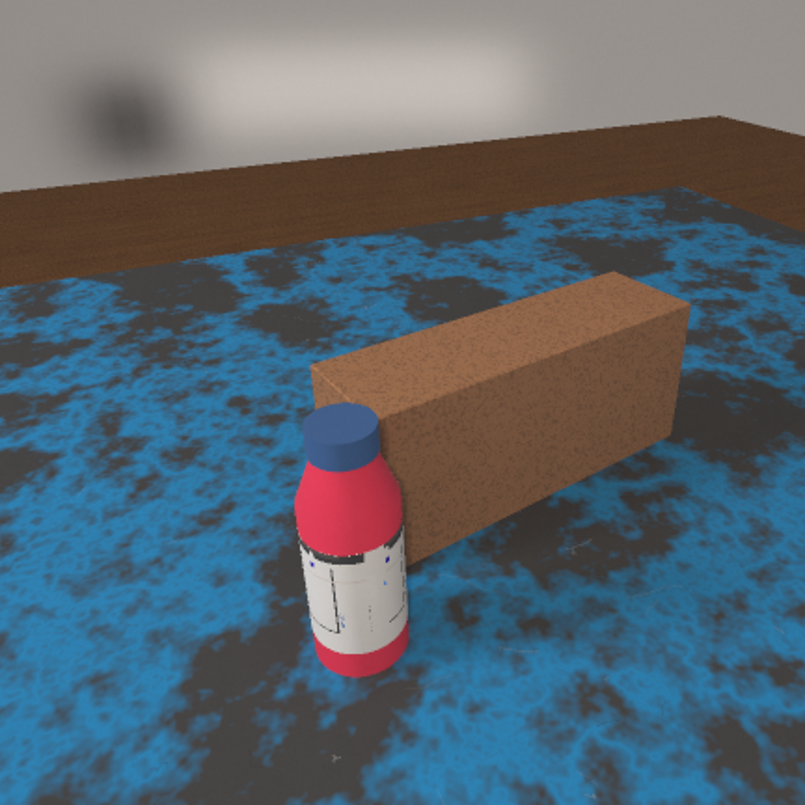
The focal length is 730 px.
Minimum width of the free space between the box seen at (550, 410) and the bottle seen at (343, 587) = 16 mm
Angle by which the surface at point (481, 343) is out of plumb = 90 deg
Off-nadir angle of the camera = 58 deg
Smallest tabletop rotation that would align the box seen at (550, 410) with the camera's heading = 60 deg
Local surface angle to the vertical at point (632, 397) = 0 deg
